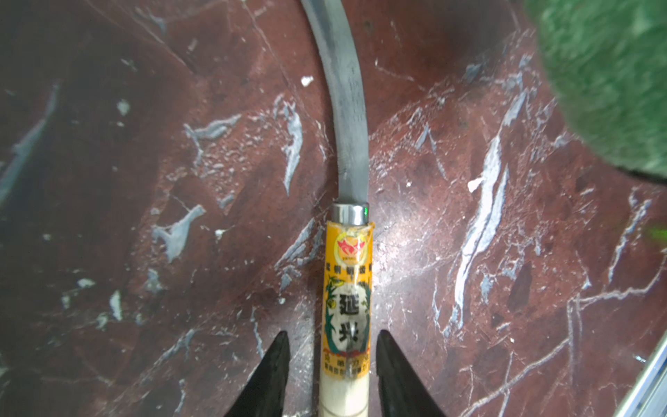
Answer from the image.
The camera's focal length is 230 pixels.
**Question:** How far away is the small sickle at (345,288) from the hand's fingertips?
**Answer:** around 20 mm

